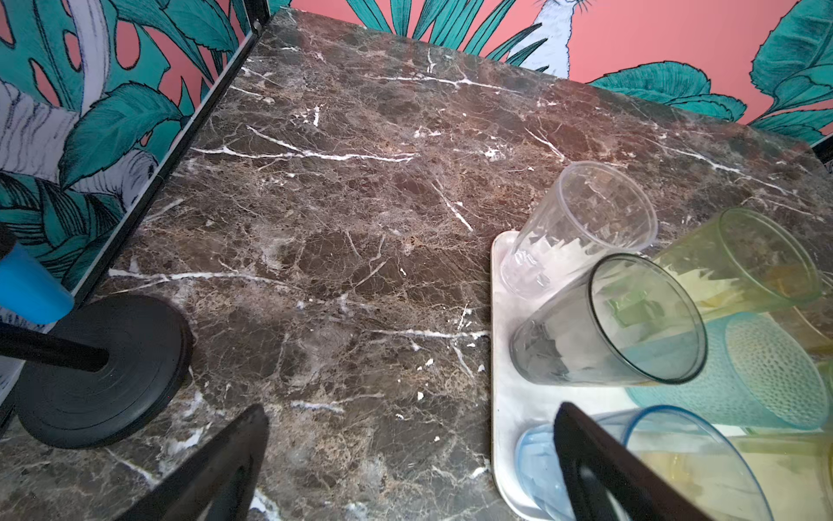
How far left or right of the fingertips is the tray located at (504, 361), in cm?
right by 10.1
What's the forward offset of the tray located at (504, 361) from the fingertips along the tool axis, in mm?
165
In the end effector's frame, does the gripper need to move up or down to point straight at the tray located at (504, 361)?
down
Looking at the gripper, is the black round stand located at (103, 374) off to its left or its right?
left
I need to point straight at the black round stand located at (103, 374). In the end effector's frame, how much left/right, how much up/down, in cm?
left by 24.6; down by 9.9
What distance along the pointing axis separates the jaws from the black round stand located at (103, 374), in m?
0.106
